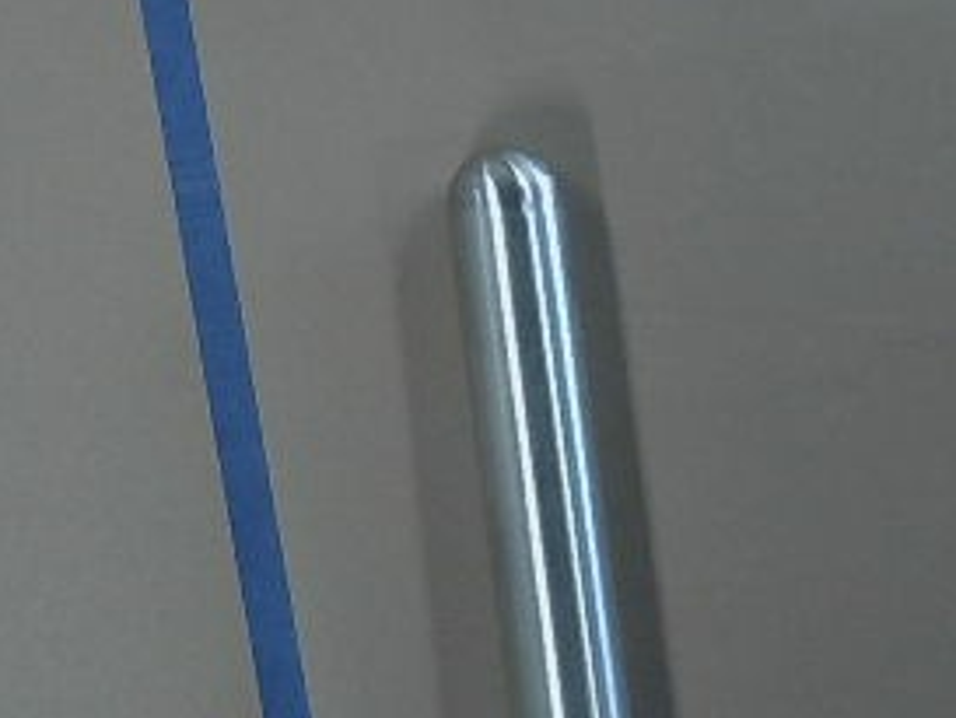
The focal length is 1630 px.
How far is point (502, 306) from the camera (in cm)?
33.7
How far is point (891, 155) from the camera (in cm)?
35.5
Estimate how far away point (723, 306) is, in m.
0.352
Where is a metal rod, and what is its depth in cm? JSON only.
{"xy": [509, 239], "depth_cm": 33.6}
